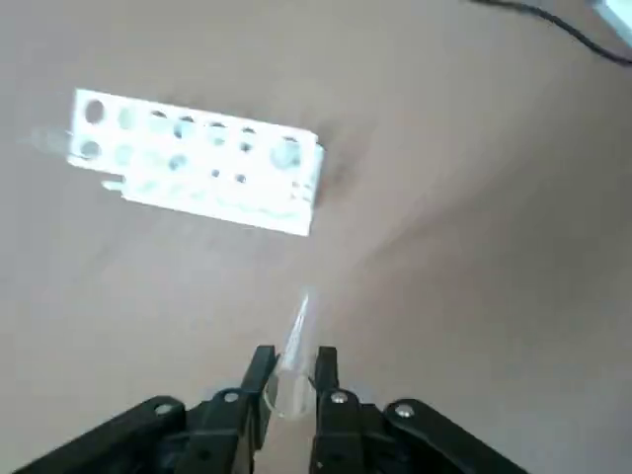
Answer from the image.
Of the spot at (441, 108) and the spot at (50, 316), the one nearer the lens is the spot at (441, 108).
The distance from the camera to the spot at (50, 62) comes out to 17.7 inches.
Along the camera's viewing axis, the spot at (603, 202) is 15.9 inches out.
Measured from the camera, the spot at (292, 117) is 16.8 inches away.
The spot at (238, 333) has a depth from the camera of 18.0 inches.
